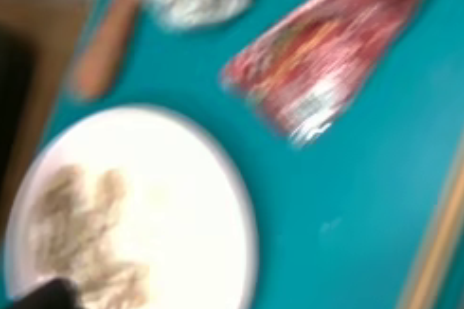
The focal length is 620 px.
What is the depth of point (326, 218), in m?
0.375
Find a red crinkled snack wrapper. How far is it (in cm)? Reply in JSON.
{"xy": [302, 71], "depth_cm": 37.8}
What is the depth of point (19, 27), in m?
0.481
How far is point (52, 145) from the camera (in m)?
0.436
